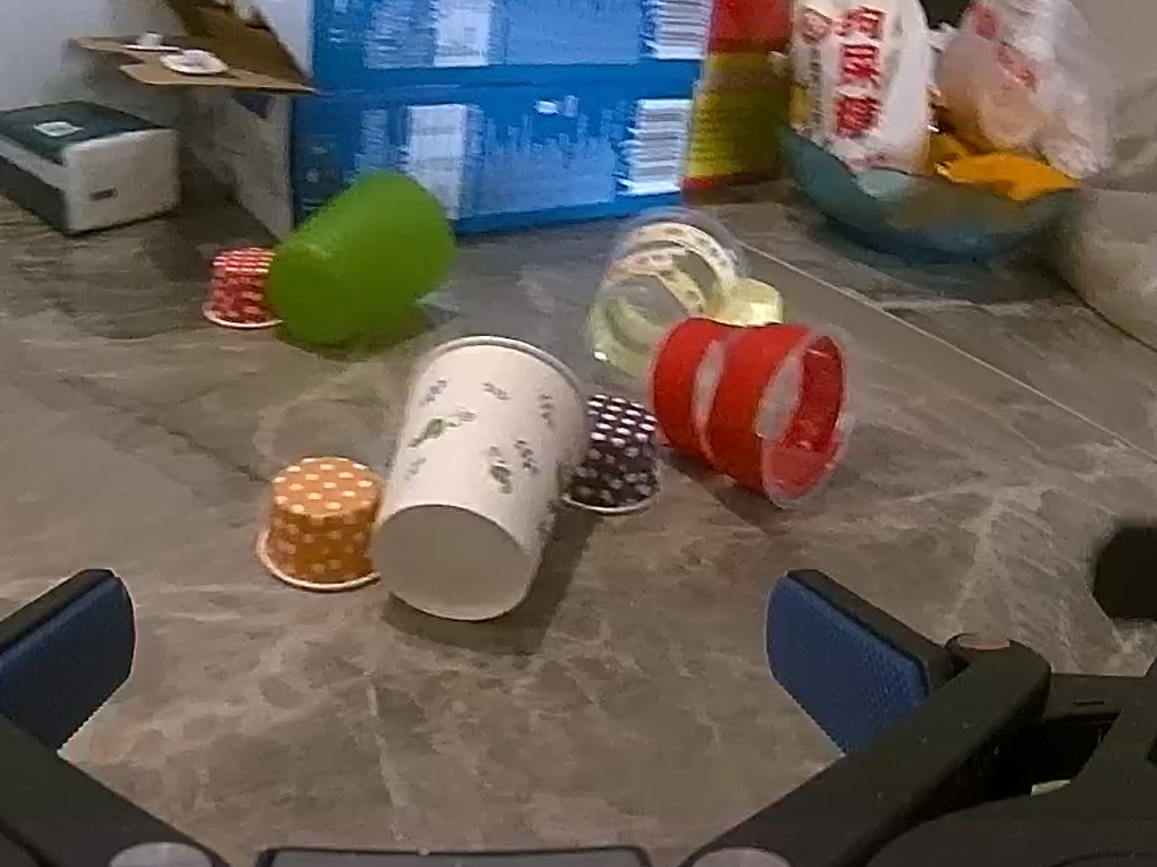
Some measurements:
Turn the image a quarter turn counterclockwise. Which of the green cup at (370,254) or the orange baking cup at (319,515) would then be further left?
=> the green cup
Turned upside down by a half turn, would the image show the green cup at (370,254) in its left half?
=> no
